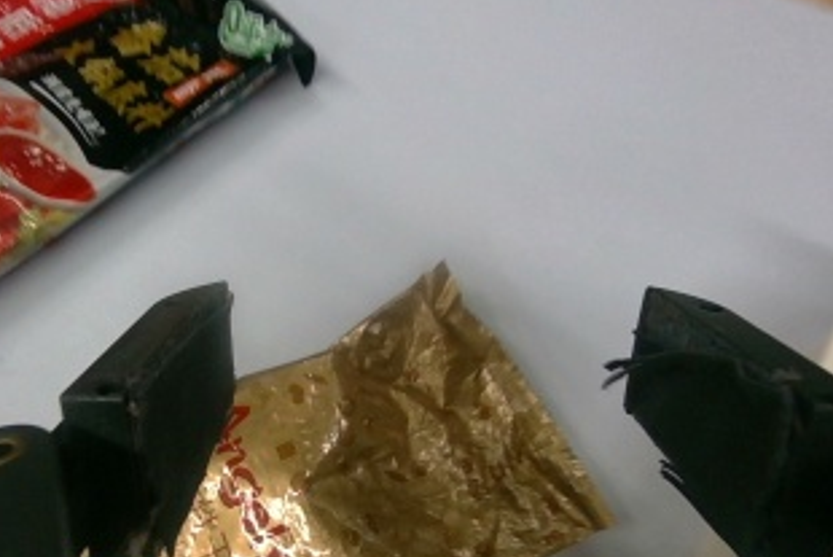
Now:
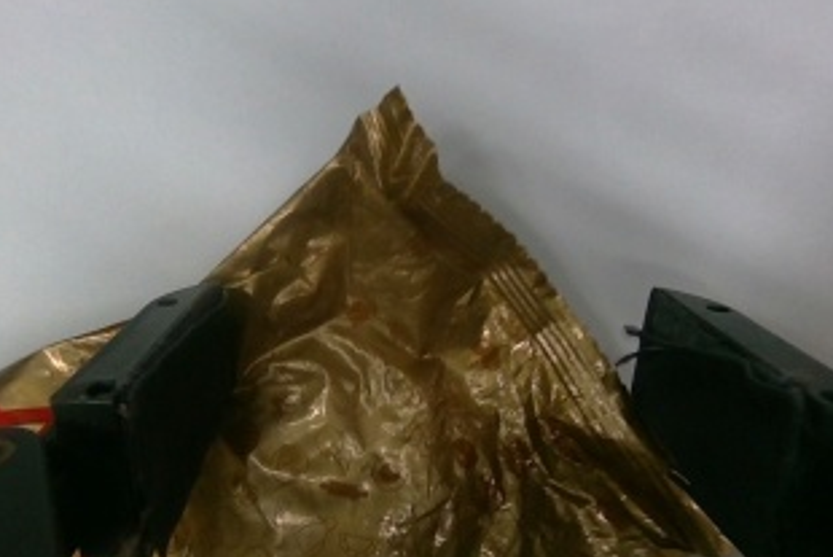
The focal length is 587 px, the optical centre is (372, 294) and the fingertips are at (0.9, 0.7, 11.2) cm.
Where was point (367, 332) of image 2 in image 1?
[415, 389]
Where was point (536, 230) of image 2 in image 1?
[518, 347]
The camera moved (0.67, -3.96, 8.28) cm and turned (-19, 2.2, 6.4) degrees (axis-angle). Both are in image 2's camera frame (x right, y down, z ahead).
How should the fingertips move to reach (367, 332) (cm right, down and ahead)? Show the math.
Match in image 1: (415, 389)
Lens distortion: small
With the camera's turn undone = (415, 389) rotated by (19, -2.2, -6.4) degrees = (392, 189)
Shift in y = 189 - 332 = -143 px
Pixels from centre = 189 - 294 = -105 px
Depth = (focal length · move down - pixels from centre · move ahead) / shift = (587 · (-3.96) - (-105) · 8.28) / (-143) = (-2324.52 - (-869.4)) / (-143) = -1455.12 / (-143) = 10.2 cm
Right of the camera = (x - centre x) · depth / focal length = (367 - 372) · 10.2 / 587 = -0.1 cm
Down from the camera = (y - centre y) · depth / focal length = (332 - 294) · 10.2 / 587 = 0.7 cm
Offset = (right, down, depth) - fingertips = (-0.1, 0.7, 10.2) - (0.9, 0.7, 11.2) = (-1.0, 0.0, -1.0) cm
Between the fingers? yes
